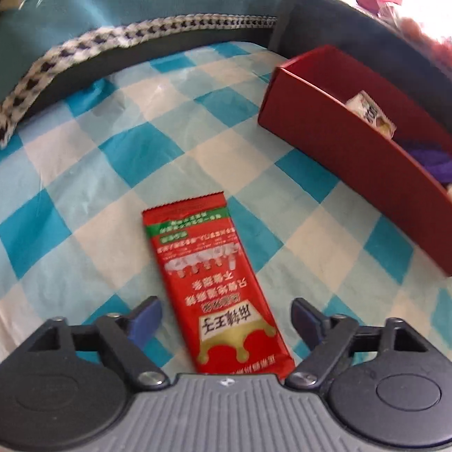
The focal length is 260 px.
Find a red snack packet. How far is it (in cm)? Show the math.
Location: (216, 289)
Edges: (174, 311), (255, 276)
Size in the image = sqrt((255 - 174)^2 + (311 - 276)^2) = 88 px
Real size ≈ 5.4 cm
Distance = focal length * real size / size in the image = 260 * 5.4 / 88 = 16.0 cm
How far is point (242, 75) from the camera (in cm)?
28.3
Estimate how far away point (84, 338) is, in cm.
8.6
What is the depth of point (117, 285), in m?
0.16
